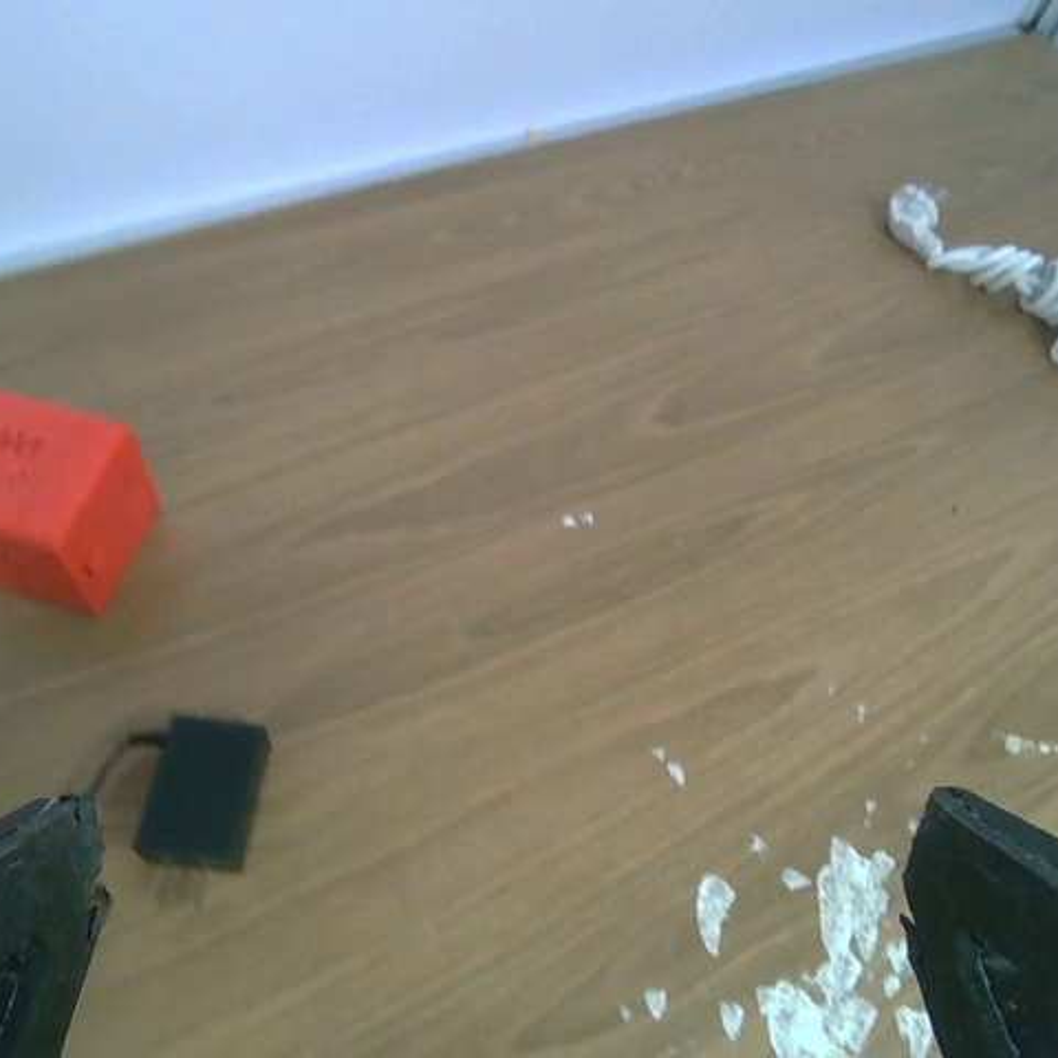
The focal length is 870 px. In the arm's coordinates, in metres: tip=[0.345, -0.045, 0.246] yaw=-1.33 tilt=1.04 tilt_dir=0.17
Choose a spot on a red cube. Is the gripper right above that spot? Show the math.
Red cube: at (40, 505)
Going straight down, the gripper lands at: (413, 1025)
Gap right in the picture ≈ -0.144 m
Gap up in the picture ≈ 0.158 m
Picture right, in the arm's axes = (cos(yaw), sin(yaw)) = (cos(-1.33), sin(-1.33)) = (0.238, -0.971)
Picture up, in the arm's axes = (-sin(yaw), cos(yaw)) = (0.971, 0.238)
Move = gap right · picture right + gap up · picture up = -0.144 · (0.238, -0.971) + 0.158 · (0.971, 0.238) = (0.119, 0.177) m
Target = tip + move = (0.345, -0.045) + (0.119, 0.177) = (0.464, 0.132) m
Distance to move = √(0.119² + 0.177²) = 0.213 m
Lined up (within 0.02 m)? 0.213 ≥ 0.02, so no
